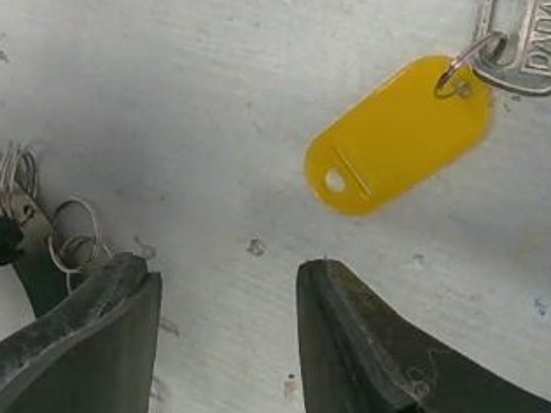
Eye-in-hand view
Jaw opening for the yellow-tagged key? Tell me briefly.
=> 22 mm, roughly.
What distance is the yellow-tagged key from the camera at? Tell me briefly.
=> 171 mm from the camera.
